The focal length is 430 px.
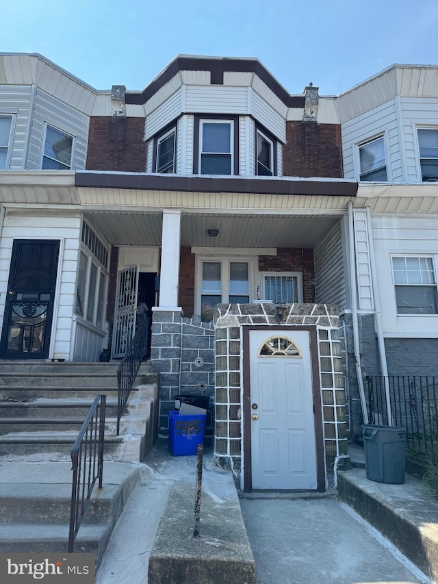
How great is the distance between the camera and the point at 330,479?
5562 millimetres

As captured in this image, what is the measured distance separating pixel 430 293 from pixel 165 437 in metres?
5.52

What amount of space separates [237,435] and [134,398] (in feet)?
5.23

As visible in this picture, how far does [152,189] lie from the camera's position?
7.93m

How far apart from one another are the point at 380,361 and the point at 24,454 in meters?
5.66

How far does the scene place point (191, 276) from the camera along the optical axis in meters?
10.5

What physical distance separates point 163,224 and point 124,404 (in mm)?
3670

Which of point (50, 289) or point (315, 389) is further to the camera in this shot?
point (50, 289)

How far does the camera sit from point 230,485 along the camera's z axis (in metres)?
4.90

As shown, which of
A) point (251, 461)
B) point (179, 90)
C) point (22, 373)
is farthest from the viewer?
point (179, 90)

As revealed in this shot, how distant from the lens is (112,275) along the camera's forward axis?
1045 centimetres

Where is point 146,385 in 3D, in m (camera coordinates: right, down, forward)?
(-1.12, 1.44, 6.63)

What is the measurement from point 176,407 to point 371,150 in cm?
752

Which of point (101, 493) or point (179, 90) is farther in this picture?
point (179, 90)

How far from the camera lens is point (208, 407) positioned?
23.0ft

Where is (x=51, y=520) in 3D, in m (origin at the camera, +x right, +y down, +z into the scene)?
(-1.43, 1.95, 3.68)

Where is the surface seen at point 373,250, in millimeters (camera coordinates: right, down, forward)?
(2895, -770, 8086)

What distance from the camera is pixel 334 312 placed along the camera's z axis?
6168 millimetres

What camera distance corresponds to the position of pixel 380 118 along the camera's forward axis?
9.91 metres

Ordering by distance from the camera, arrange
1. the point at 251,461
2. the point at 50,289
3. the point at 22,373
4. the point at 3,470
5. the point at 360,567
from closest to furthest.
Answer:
the point at 360,567, the point at 3,470, the point at 251,461, the point at 22,373, the point at 50,289

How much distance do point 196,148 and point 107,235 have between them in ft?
9.30

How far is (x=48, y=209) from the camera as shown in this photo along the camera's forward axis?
8219 mm
